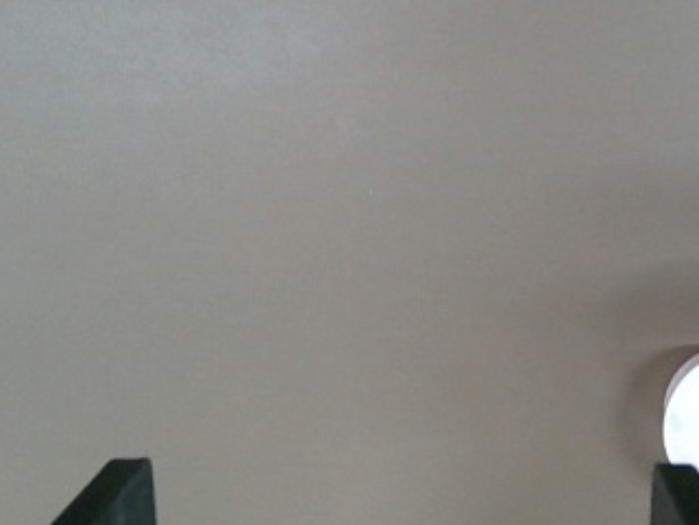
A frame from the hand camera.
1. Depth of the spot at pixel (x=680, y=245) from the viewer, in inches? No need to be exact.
24 inches
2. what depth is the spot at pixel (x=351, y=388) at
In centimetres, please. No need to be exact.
66 centimetres
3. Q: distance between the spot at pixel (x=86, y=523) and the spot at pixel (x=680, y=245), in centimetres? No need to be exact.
55 centimetres
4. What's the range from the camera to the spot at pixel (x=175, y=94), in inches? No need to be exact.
25 inches
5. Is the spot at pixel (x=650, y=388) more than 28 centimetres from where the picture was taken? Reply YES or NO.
YES
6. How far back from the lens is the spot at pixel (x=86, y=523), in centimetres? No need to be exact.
13 centimetres
